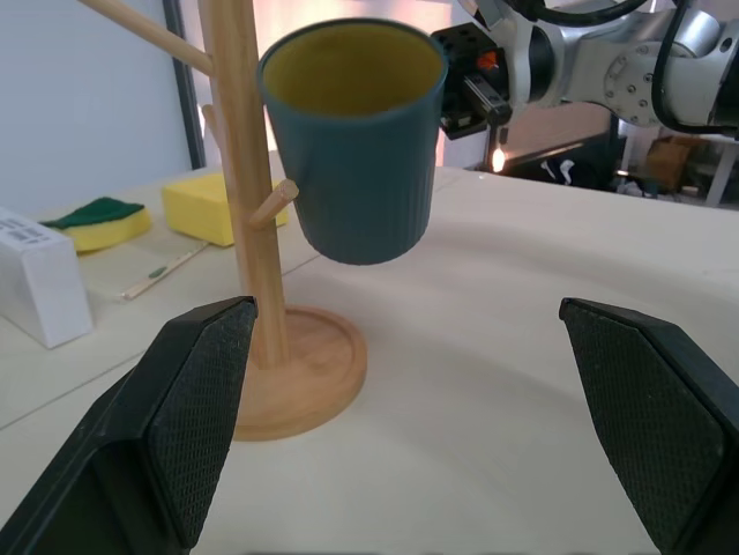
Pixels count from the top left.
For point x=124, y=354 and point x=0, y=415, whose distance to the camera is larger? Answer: point x=124, y=354
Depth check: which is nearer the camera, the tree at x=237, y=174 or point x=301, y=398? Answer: tree at x=237, y=174
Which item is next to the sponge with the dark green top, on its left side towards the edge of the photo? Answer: A white box is next to the sponge, on its left.
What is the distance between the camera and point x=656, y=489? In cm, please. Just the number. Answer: 6.8
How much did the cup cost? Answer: Can't tell from the photo
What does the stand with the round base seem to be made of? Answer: Light-coloured wood
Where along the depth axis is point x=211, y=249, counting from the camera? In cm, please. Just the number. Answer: 49.3
